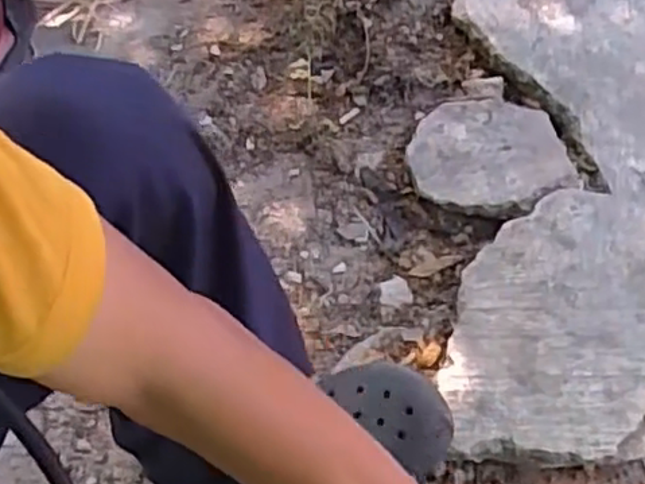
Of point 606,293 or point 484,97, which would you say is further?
point 484,97

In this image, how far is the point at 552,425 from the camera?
80.0 centimetres

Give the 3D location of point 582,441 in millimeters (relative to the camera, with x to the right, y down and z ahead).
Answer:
(250, 191, 788)

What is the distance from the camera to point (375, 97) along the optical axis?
114.2 cm

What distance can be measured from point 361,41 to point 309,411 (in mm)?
857

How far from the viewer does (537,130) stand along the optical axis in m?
1.068

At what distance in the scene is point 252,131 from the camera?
45.33 inches

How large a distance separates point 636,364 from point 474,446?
18.5 cm

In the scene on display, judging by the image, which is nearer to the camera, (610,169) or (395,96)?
(610,169)

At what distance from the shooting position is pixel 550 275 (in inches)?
35.32

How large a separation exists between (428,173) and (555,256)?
203 mm

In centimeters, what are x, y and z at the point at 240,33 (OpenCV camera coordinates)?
(-13.4, -34.0, 129.9)

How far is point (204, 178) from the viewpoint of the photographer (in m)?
0.461

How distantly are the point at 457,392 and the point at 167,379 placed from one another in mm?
511

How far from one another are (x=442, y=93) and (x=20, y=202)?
877 mm

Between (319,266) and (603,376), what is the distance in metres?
0.354

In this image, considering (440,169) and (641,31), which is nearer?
(440,169)

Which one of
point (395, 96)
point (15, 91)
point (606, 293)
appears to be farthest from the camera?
point (395, 96)

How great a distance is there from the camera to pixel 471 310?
886 mm

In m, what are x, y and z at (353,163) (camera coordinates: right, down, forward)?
(0.041, -0.104, 1.068)

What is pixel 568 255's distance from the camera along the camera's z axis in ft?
2.973

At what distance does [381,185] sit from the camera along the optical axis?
1047 millimetres

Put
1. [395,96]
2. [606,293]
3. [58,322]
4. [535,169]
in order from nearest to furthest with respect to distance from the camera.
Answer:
[58,322]
[606,293]
[535,169]
[395,96]
